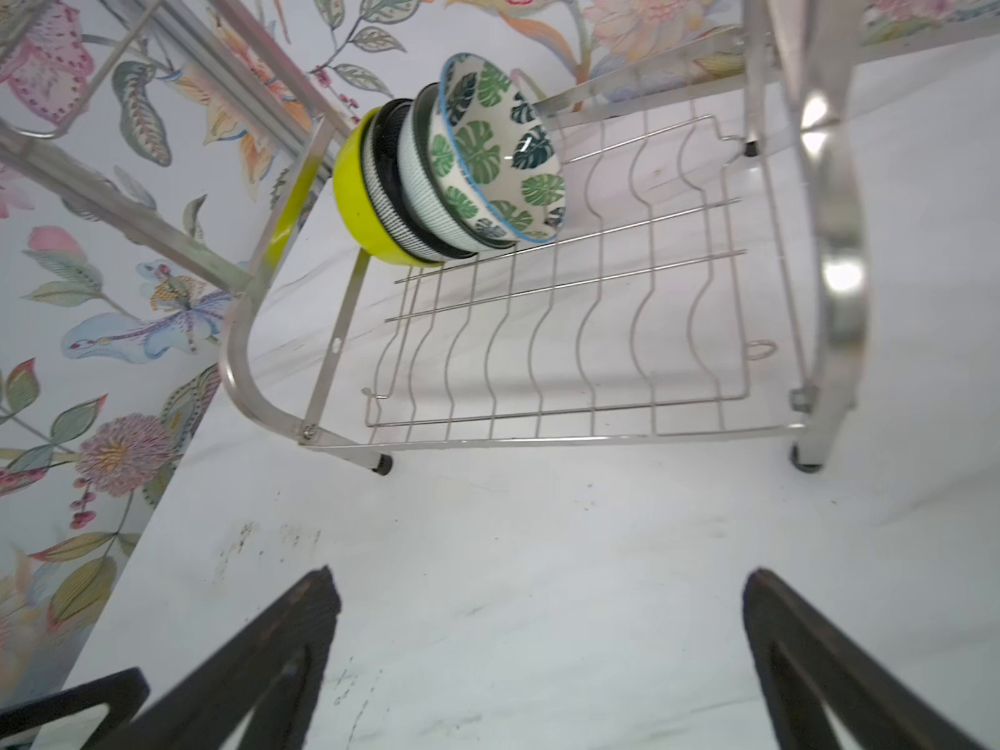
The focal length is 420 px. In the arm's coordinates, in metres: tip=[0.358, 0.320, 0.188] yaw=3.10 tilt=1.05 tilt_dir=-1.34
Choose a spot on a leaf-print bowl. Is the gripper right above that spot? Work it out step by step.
Leaf-print bowl: pixel (493, 157)
Going straight down, the gripper lands at: (664, 604)
Gap right in the picture ≈ -0.072 m
Gap up in the picture ≈ 0.291 m
Picture right, in the arm's axes = (cos(yaw), sin(yaw)) = (cos(3.10), sin(3.10)) = (-0.999, 0.042)
Picture up, in the arm's axes = (-sin(yaw), cos(yaw)) = (-0.042, -0.999)
Move = gap right × picture right + gap up × picture up = -0.072 × (-0.999, 0.042) + 0.291 × (-0.042, -0.999) = (0.060, -0.294) m
Goal = tip + move = (0.358, 0.320) + (0.060, -0.294) = (0.418, 0.026) m
Length of the move = √(0.060² + (-0.294)²) = 0.300 m
Lined up (within 0.02 m)? 0.300 ≥ 0.02, so no
